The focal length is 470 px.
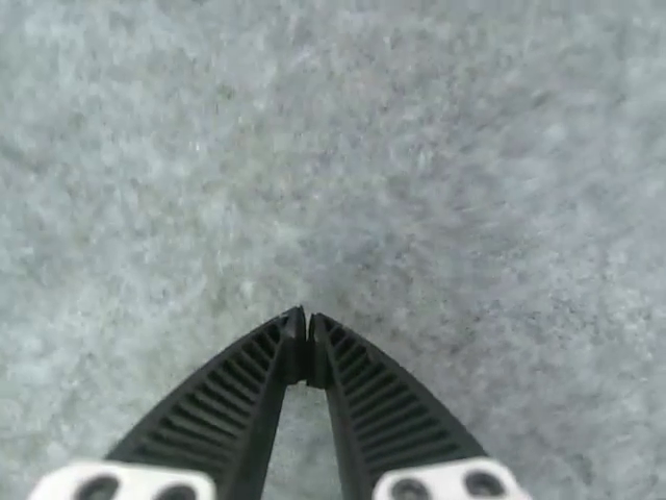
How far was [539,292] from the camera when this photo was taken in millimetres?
134

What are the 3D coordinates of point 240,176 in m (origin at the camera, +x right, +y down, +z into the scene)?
(-0.026, -0.021, 0.143)

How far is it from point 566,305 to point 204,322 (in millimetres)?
104

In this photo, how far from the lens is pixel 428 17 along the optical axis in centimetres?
14.2

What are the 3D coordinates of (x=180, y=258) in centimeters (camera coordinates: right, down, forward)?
(-4.4, 0.4, 14.2)

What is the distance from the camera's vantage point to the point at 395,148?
141 mm

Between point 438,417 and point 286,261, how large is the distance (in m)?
0.07

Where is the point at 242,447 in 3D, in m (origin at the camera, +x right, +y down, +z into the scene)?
(-0.015, 0.036, 0.084)

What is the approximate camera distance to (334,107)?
0.14m

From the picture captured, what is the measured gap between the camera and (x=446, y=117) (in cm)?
14.1

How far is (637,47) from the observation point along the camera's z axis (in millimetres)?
138

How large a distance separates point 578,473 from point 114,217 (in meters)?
0.15

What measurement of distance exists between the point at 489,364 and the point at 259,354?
66mm

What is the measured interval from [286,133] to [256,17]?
0.04m

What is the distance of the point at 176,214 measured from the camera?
144mm

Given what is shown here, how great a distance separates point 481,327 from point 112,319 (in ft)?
0.35

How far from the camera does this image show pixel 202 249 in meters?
0.14

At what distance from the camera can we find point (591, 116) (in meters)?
0.14
